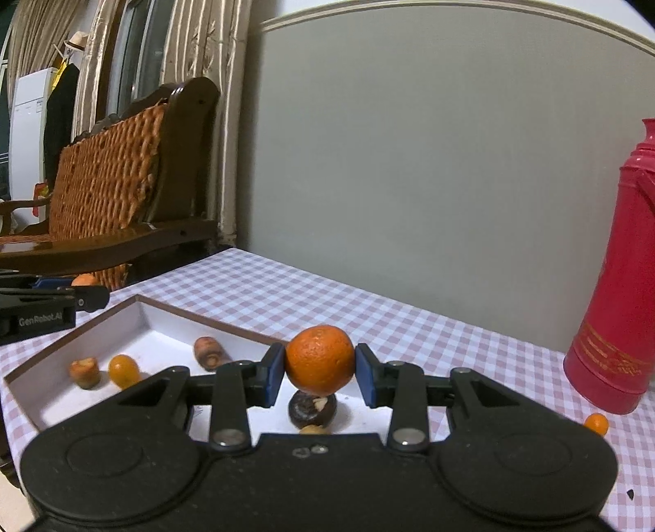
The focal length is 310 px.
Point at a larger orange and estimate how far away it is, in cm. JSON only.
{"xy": [319, 362], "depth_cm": 12.6}
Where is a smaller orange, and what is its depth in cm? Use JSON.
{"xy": [123, 368], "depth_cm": 23.4}
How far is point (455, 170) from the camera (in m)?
0.423
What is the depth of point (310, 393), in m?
0.130
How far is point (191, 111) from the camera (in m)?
0.549
